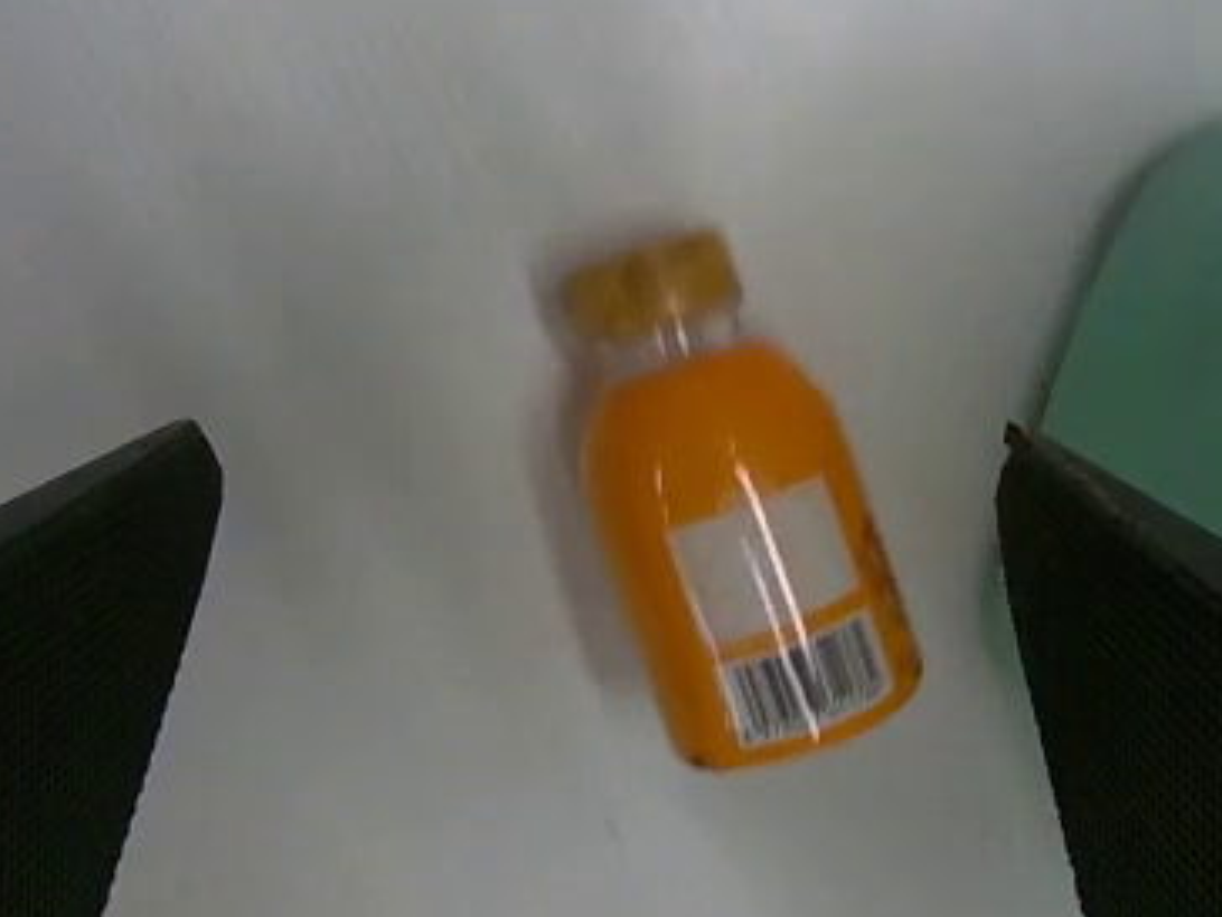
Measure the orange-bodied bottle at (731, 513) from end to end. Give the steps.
True size ≈ 11.5 cm
Edge pixels: (640, 249), (813, 747)
Apparent size = √((813 - 640)² + (747 - 249)²) = 527 px
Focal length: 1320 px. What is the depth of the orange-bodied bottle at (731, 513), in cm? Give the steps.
Distance = focal length · true size / apparent size = 1320 · 11.5 / 527 = 28.8 cm
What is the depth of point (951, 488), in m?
0.36
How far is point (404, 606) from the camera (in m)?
0.34
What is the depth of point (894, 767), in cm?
37.5
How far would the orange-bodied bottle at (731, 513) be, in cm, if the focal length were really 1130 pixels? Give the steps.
Distance = focal length · true size / apparent size = 1130 · 11.5 / 527 = 24.7 cm
